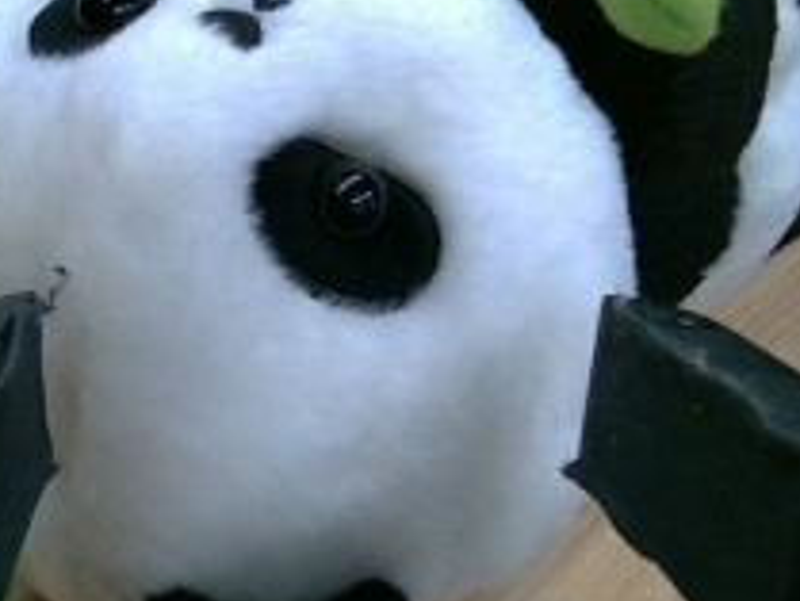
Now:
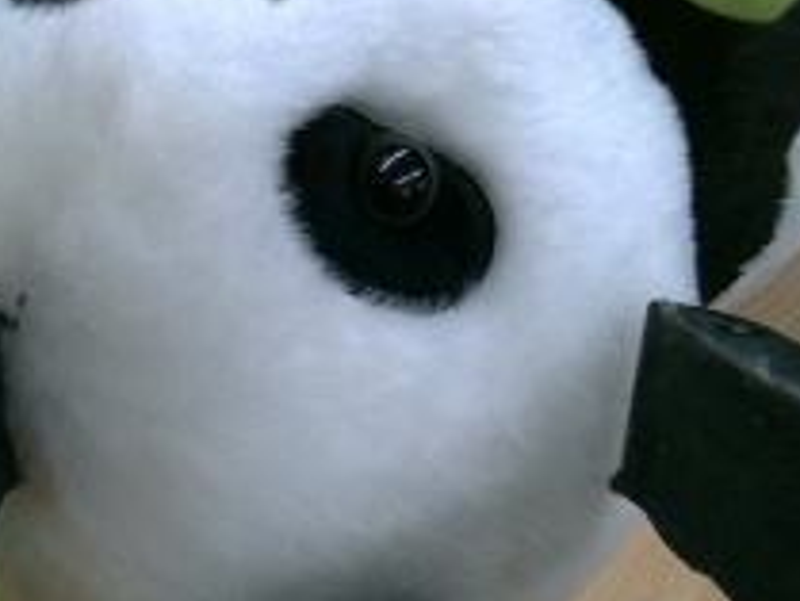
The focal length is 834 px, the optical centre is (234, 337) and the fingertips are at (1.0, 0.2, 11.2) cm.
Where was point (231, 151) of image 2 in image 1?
[205, 179]
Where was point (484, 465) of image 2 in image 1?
[429, 442]
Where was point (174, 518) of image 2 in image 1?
[170, 488]
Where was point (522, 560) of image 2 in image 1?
[469, 528]
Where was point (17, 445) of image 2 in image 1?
[51, 433]
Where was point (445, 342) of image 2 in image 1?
[394, 337]
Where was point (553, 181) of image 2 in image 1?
[488, 198]
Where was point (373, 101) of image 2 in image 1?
[331, 133]
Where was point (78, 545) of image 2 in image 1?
[85, 513]
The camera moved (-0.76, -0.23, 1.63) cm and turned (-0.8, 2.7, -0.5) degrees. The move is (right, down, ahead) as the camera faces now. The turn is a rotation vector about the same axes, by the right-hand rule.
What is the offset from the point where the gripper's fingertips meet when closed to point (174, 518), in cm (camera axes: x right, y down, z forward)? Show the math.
Same point in image 1: (170, 488)
Lens distortion: small
With the camera's turn undone = (170, 488) rotated by (0.8, -2.7, 0.5) degrees = (129, 476)
Shift in x = 129 - 174 = -45 px
Pixels from centre = 129 - 234 = -105 px
Depth = (focal length * move right - pixels from centre * move ahead) / shift = (834 * (-0.76) - (-105) * 1.63) / (-45) = (-633.84 - (-171.15)) / (-45) = -462.69 / (-45) = 10.3 cm
Right of the camera = (x - centre x) * depth / focal length = (174 - 234) * 10.3 / 834 = -0.7 cm
Down from the camera = (y - centre y) * depth / focal length = (518 - 337) * 10.3 / 834 = 2.2 cm
From the fingertips = (right, down, depth) - fingertips = (-0.7, 2.2, 10.3) - (1.0, 0.2, 11.2) = (-1.7, 2.0, -0.9) cm
Is that point where the fingertips would close? maybe
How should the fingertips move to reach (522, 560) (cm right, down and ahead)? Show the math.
Same point in image 1: (469, 528)
Lens distortion: small
With the camera's turn undone = (469, 528) rotated by (0.8, -2.7, 0.5) degrees = (425, 515)
Shift in x = 425 - 522 = -97 px
Pixels from centre = 425 - 234 = 191 px
Depth = (focal length * move right - pixels from centre * move ahead) / shift = (834 * (-0.76) - 191 * 1.63) / (-97) = (-633.84 - 311.33) / (-97) = -945.17 / (-97) = 9.7 cm
Right of the camera = (x - centre x) * depth / focal length = (522 - 234) * 9.7 / 834 = 3.3 cm
Down from the camera = (y - centre y) * depth / focal length = (560 - 337) * 9.7 / 834 = 2.6 cm
From the fingertips = (right, down, depth) - fingertips = (3.3, 2.6, 9.7) - (1.0, 0.2, 11.2) = (2.3, 2.4, -1.5) cm
Is that point where the fingertips would close? no
